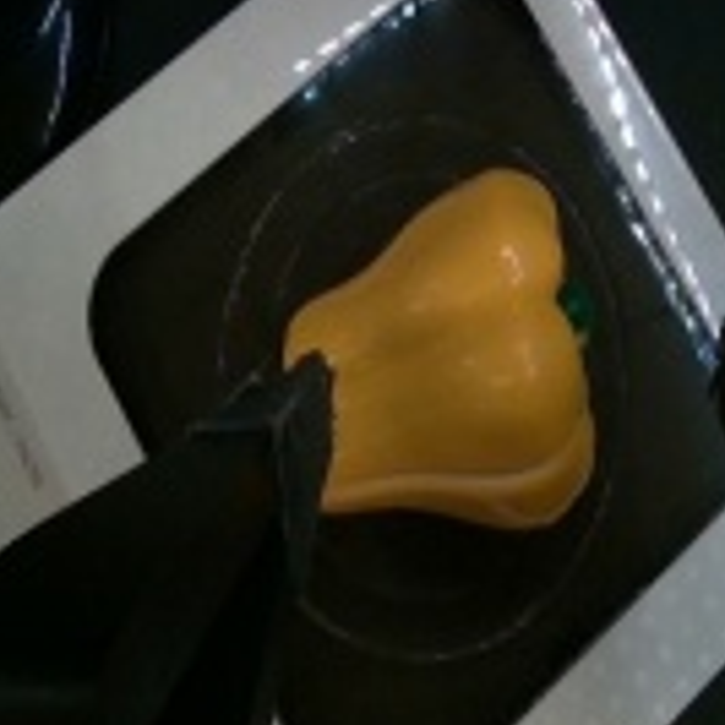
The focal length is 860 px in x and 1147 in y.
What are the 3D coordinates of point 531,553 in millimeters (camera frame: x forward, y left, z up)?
(215, -43, -36)

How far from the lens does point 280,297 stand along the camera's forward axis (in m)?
0.23

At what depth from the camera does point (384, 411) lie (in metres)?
0.19

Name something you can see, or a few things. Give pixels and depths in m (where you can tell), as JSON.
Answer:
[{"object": "white kitchen scale", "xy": [24, 318]}, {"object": "squash", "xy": [449, 357], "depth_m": 0.182}]

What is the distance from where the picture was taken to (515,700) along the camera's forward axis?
21.1 centimetres

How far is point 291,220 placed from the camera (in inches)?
8.93

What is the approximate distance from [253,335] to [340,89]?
0.176 feet

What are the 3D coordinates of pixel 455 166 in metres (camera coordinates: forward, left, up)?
(0.226, -0.025, 0.039)

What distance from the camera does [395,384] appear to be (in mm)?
189

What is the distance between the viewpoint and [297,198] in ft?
0.75

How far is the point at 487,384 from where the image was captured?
7.02 inches

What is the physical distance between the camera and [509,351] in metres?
0.18
